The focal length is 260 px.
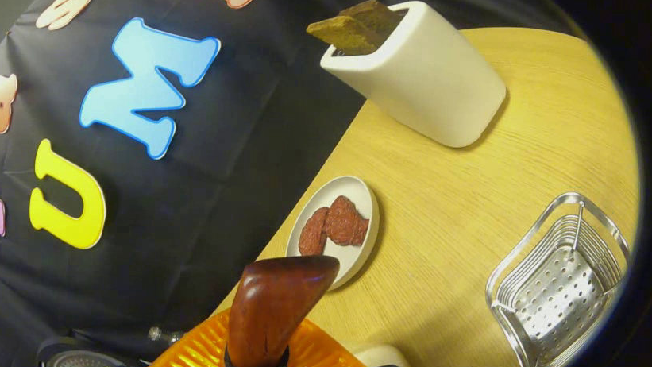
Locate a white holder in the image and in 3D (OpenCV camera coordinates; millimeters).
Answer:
(423, 79), at (97, -108, 207)

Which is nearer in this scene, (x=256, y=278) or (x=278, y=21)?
(x=256, y=278)

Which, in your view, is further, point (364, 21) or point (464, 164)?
point (464, 164)

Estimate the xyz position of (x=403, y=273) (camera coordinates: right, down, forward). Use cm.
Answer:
(9.7, 11.6, 27.6)

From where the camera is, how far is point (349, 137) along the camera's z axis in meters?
0.537

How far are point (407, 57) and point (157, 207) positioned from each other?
2.093 feet

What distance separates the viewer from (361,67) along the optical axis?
0.228m

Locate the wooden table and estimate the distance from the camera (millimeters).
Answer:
[463,226], 238 millimeters

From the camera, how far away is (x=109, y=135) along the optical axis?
449 millimetres

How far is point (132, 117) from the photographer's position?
0.459 meters

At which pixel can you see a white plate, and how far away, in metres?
(360, 195), 0.387 metres

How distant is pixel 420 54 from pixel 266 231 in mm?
590

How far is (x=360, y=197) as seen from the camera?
38.6 centimetres

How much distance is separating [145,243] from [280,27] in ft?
2.456

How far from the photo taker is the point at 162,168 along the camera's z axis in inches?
20.42

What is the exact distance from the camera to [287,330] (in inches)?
2.78

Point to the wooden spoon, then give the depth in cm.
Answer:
(269, 307), 6.7 cm

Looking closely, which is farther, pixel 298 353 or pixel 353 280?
pixel 353 280

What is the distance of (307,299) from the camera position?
72 millimetres

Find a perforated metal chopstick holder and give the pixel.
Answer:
[559,290]

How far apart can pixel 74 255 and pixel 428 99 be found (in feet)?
3.097

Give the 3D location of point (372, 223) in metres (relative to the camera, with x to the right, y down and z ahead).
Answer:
(0.058, 0.054, 0.303)
